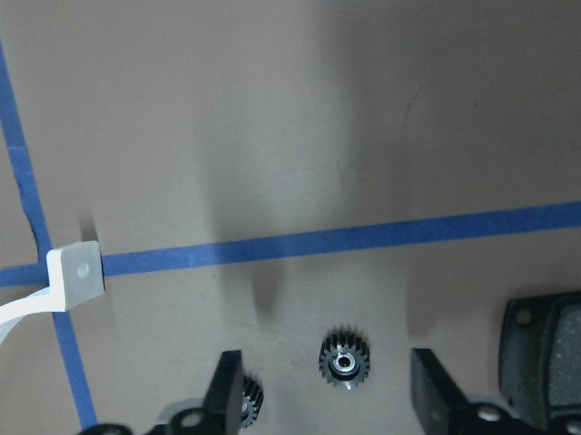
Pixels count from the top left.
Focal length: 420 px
Could you work out how far sideways the hand needs to shift to line up with the small black toothed bearing gear located at 343,357? Give it in centimeters. Return JSON. Positive means right.
Answer: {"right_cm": 0.9}
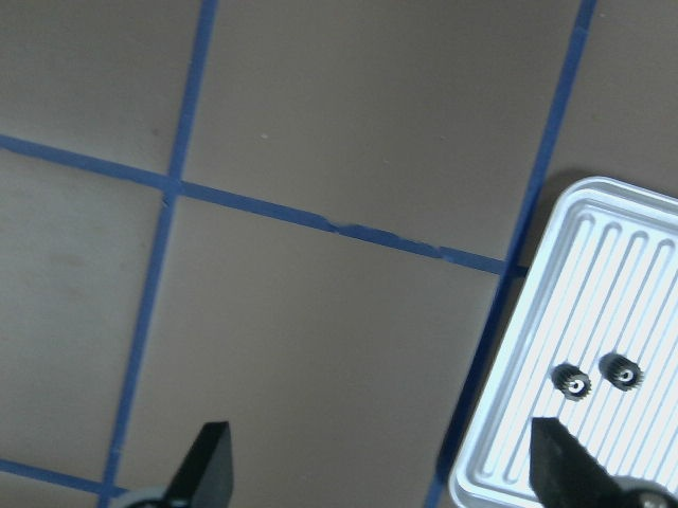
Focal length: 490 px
Could you work out how far sideways the hand needs to shift to line up with the small black toothed bearing gear located at 568,378? Give it in centimeters. Return JSON. Positive means right.
Answer: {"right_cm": 14.8}
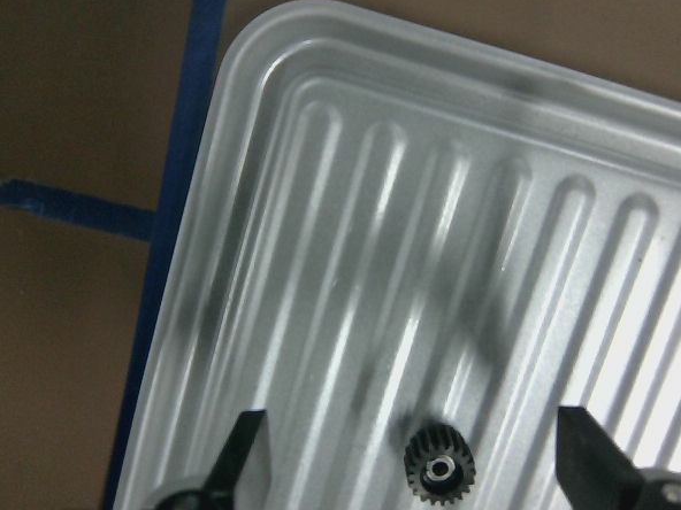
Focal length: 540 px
Could you work out how far sideways the hand needs to shift to line up with the small black toothed bearing gear? Give it in centimeters. Return JSON. Positive means right.
Answer: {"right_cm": 0.9}
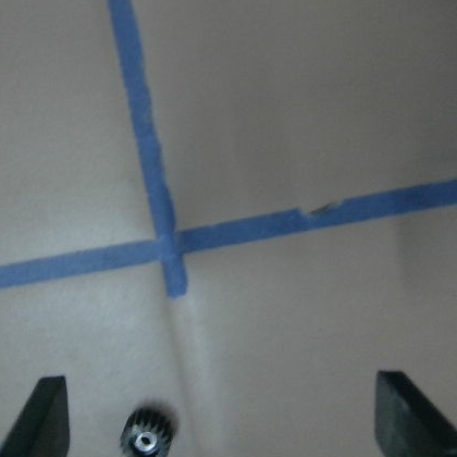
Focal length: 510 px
Could you work out how far sideways the hand needs to shift to line up with the small black toothed bearing gear? Give it in centimeters. Return JSON. Use signs: + is right.
Answer: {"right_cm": -2.6}
